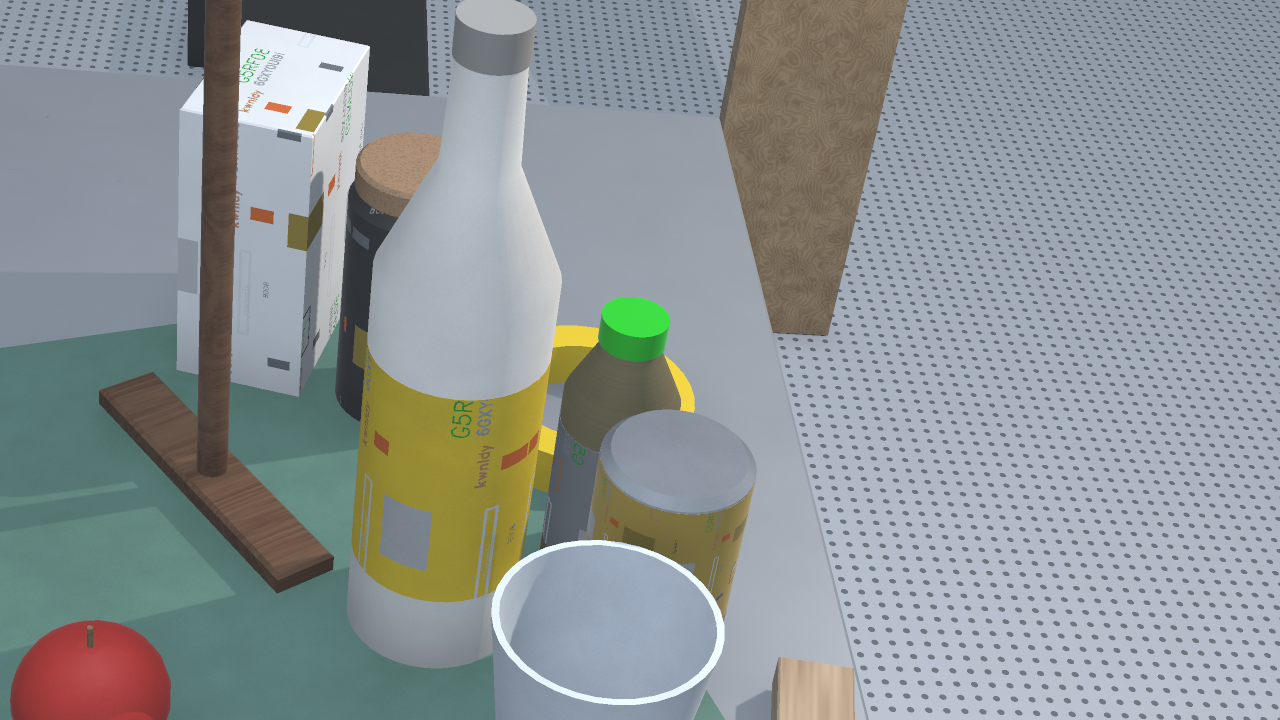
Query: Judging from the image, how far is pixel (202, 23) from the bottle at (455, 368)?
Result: 2266 mm
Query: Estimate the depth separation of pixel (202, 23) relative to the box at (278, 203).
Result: 1975 mm
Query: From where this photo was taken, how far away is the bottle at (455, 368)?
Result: 817 mm
